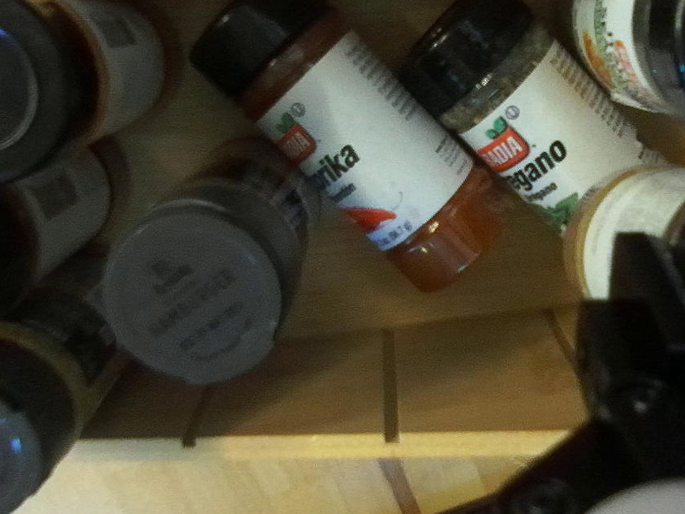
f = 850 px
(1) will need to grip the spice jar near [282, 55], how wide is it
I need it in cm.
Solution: Something like 4.0 cm.
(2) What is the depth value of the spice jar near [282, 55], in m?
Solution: 0.251 m.
